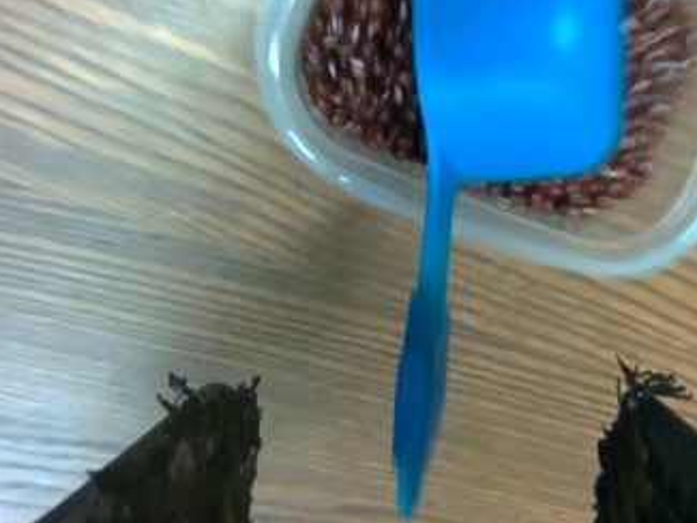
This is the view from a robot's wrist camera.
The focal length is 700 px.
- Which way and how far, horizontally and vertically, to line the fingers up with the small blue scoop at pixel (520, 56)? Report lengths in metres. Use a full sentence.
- For a straight-on approach to the small blue scoop at pixel (520, 56), shift the end effector 0.02 meters to the right and 0.02 meters up.
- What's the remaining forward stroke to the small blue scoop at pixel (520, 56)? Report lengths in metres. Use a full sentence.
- In the gripper's forward direction, the gap from the tips to the small blue scoop at pixel (520, 56) measures 0.10 meters.
